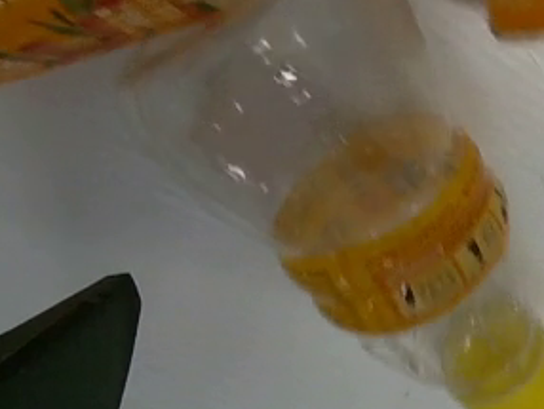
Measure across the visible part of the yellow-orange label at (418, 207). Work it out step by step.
Physical size ≈ 5.1 cm
Opposite edges: (315, 298), (479, 154)
Size in pixels = √((479 - 315)² + (298 - 154)²) = 218 px
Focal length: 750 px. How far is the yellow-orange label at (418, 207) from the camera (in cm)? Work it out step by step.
Distance = focal length · physical size / size in pixels = 750 · 5.1 / 218 = 17.5 cm
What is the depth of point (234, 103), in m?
0.203
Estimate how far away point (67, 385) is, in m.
0.116
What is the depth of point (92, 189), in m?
0.211
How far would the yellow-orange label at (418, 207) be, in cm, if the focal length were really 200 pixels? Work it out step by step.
Distance = focal length · physical size / size in pixels = 200 · 5.1 / 218 = 4.7 cm
